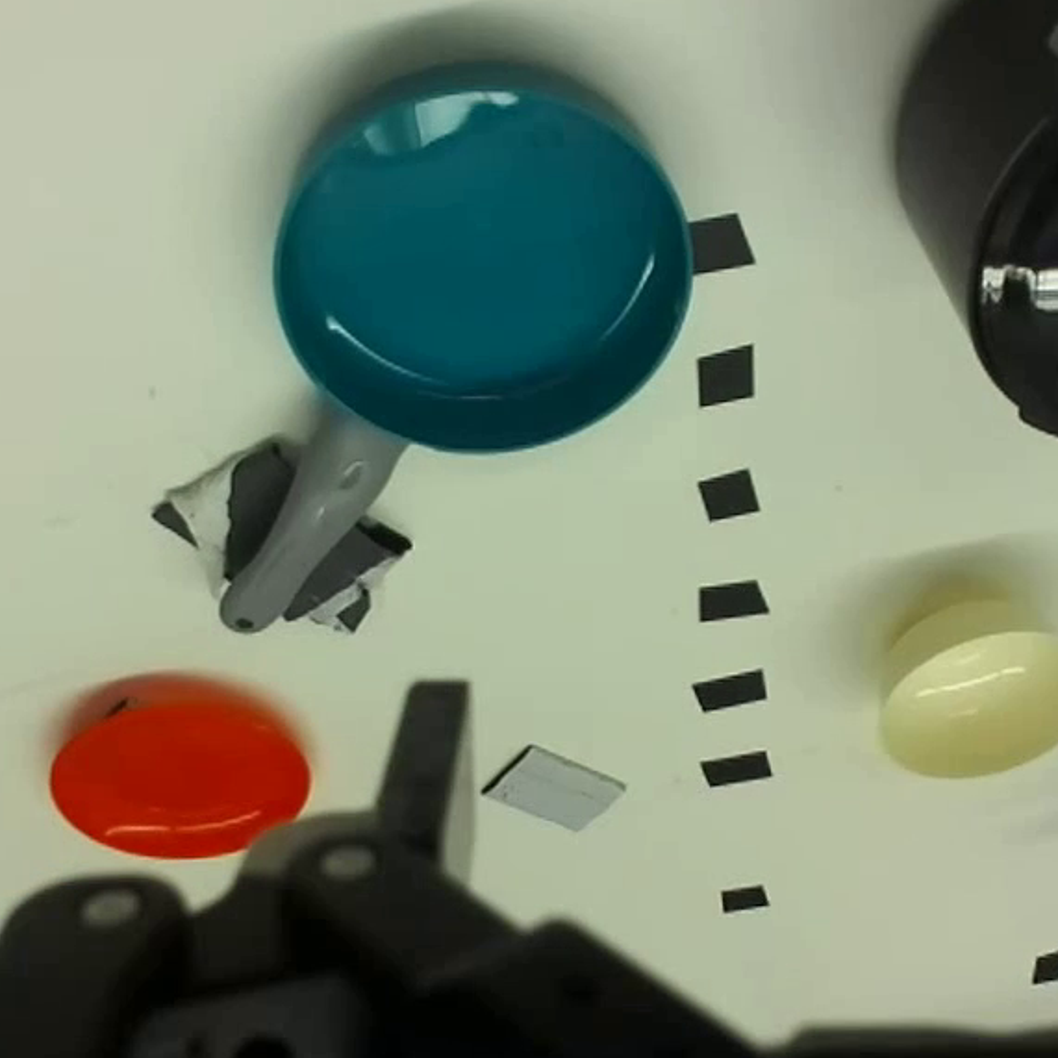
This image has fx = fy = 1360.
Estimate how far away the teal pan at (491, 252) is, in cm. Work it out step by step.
Real span: about 9.8 cm
Opposite edges: (302, 167), (477, 451)
Span in the image = sqrt((477 - 302)^2 + (451 - 167)^2) = 334 px
Distance = focal length * real span / span in the image = 1360 * 9.8 / 334 = 39.9 cm
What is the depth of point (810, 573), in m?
0.498
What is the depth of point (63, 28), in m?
0.337
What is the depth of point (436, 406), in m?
0.414
